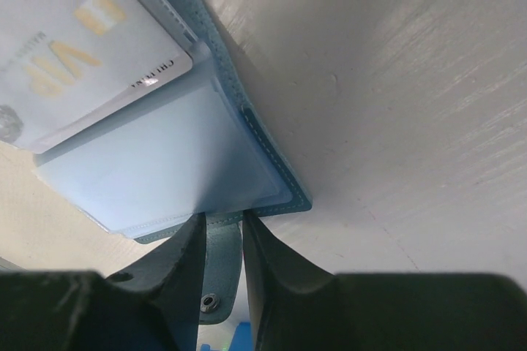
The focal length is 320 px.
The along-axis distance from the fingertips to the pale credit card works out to 1.0 cm.
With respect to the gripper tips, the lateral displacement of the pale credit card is 6.0 cm to the left.
